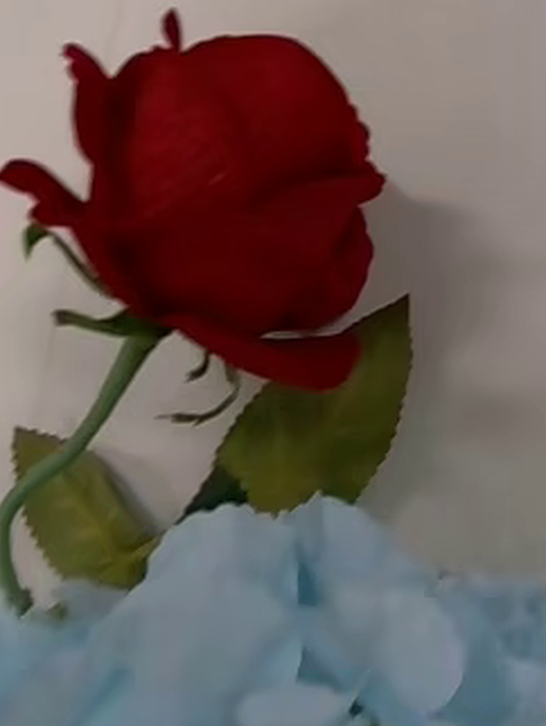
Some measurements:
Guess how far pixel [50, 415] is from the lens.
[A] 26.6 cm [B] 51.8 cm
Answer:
[A] 26.6 cm
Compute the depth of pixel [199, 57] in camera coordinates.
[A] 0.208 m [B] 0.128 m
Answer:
[A] 0.208 m
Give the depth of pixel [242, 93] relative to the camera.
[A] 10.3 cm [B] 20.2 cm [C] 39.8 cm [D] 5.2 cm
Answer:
[B] 20.2 cm
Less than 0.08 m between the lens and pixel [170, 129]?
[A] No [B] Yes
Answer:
[A] No
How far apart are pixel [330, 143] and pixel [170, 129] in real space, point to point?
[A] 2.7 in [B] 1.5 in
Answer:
[B] 1.5 in
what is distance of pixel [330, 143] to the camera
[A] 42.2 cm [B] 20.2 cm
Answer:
[B] 20.2 cm
